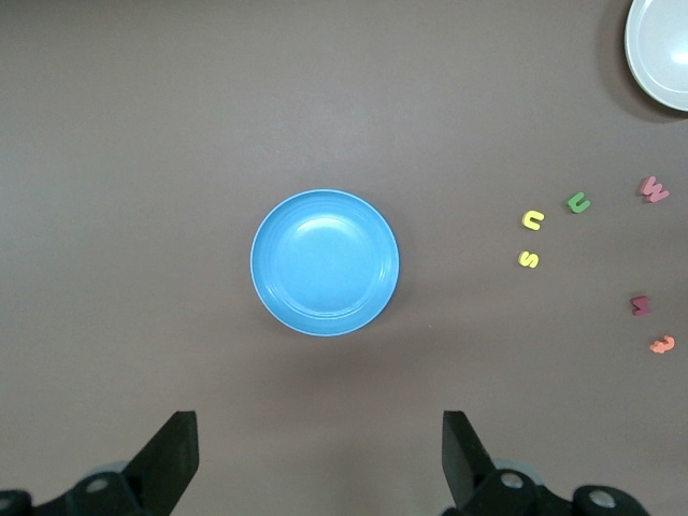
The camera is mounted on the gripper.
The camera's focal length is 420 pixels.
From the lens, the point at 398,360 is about 0.598 m away.
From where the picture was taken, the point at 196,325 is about 0.594 m away.
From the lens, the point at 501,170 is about 0.559 m away.
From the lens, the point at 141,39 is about 0.539 m away.
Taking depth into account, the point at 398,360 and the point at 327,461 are 0.190 m apart.
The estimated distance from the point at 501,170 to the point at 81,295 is 0.612 m.
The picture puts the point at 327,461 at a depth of 0.621 m.
